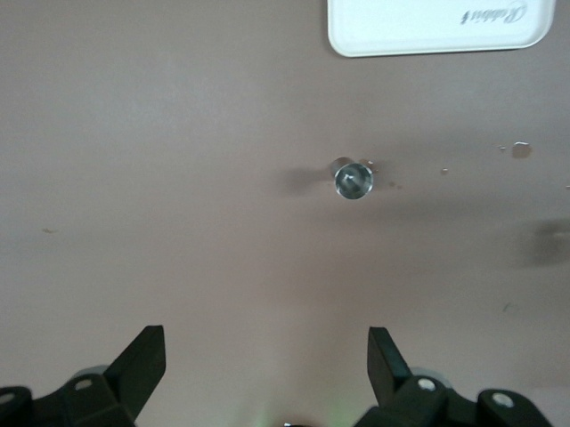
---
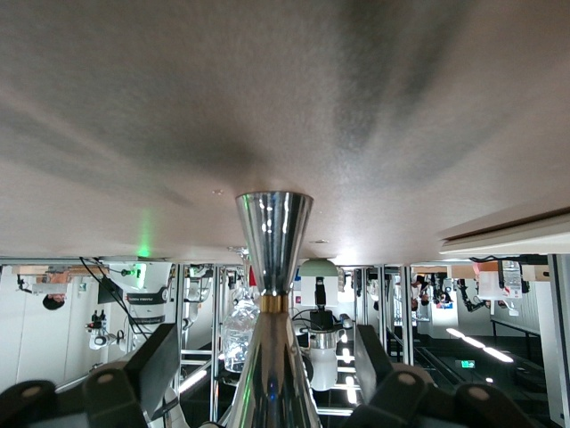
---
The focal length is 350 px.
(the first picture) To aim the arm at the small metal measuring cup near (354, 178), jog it 96 mm to the right and 88 mm up.
